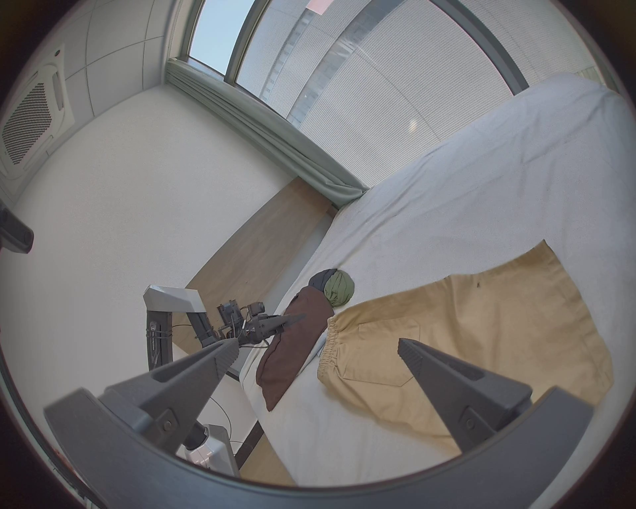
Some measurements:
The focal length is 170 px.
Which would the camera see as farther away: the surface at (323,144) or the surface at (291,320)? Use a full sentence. Between the surface at (323,144) and the surface at (291,320), the greater distance from the camera belongs to the surface at (323,144).
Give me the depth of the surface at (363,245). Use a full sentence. From the look of it, the surface at (363,245) is 674 millimetres from the camera.
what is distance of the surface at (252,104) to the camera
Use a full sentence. From the look of it, the surface at (252,104) is 1023 millimetres from the camera.
